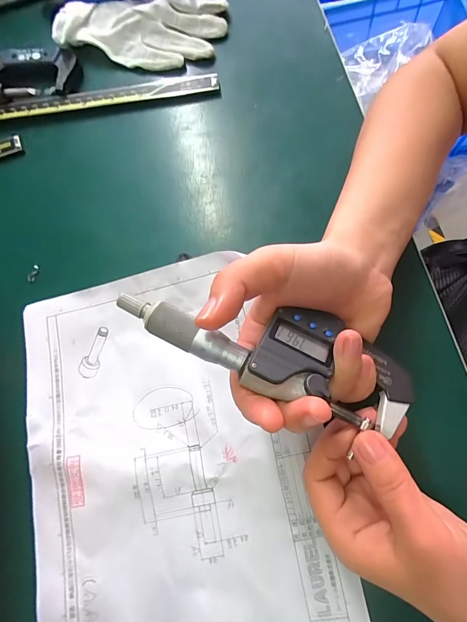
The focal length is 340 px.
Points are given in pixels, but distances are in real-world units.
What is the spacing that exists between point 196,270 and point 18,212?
176 millimetres

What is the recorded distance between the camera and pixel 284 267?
170mm

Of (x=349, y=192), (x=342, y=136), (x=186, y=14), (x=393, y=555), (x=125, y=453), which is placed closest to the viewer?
(x=393, y=555)

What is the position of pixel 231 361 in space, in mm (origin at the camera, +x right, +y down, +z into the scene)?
(0, 26, 172)

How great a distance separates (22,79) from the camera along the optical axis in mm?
333

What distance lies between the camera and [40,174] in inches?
12.58

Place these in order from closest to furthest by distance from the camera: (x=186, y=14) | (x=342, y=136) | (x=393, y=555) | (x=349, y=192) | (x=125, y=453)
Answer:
(x=393, y=555) < (x=349, y=192) < (x=125, y=453) < (x=342, y=136) < (x=186, y=14)

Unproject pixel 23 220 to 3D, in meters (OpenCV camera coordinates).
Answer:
(-0.177, -0.077, 0.315)

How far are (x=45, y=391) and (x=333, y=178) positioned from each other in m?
0.286

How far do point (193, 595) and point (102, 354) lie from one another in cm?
17.7

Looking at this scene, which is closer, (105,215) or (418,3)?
(105,215)

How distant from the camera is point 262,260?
17.0cm

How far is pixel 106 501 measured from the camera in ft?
0.798

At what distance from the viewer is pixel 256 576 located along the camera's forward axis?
0.709ft

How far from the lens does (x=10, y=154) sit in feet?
1.068

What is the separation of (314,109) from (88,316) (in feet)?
0.866

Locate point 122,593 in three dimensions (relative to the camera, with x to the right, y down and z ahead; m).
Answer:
(-0.072, 0.190, 0.230)

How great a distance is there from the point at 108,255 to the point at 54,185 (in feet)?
0.267

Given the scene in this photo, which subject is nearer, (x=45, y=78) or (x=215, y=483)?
(x=215, y=483)

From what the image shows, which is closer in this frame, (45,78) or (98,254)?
(98,254)

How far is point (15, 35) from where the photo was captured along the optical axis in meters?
0.372

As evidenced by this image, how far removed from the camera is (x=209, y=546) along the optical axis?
0.227 metres

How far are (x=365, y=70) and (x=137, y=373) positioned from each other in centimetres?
66.4
